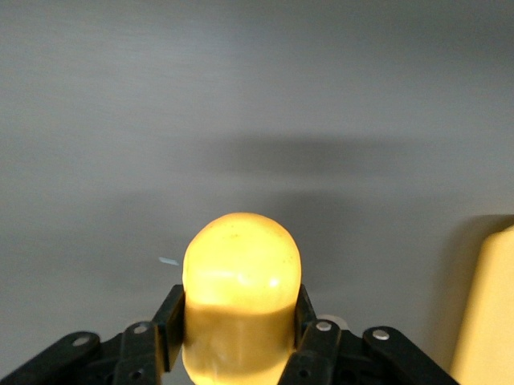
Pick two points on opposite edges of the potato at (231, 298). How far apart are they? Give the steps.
True size ≈ 5.2 cm
Edges: (185, 298), (297, 298)
Size in the image = 297 − 185 = 112 px
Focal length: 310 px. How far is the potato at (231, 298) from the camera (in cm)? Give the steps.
Distance from the camera = focal length × true size / size in the image = 310 × 5.2 / 112 = 14.4 cm
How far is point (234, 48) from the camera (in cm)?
23.0
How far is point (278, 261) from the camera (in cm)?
13.9
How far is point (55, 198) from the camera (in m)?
0.252
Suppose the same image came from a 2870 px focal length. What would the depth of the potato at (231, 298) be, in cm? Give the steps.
Distance from the camera = focal length × true size / size in the image = 2870 × 5.2 / 112 = 133.2 cm
